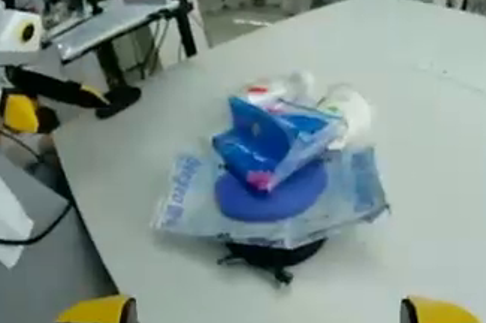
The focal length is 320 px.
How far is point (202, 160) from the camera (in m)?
0.348
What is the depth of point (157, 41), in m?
1.932
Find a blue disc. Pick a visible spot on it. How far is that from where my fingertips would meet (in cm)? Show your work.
Where the fingertips would meet: pixel (286, 288), depth ≈ 12.8 cm
Blue disc: pixel (241, 205), depth ≈ 28.5 cm
Forward = object depth - fingertip depth = 28.5 - 12.8 = 15.7 cm
Right of the fingertips ≈ -2.8 cm
Down from the fingertips ≈ -1.4 cm
Total distance = √(forward² + right² + down²) = √(15.7² + (-2.8)² + (-1.4)²) = 16.0 cm
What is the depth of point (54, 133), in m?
0.552
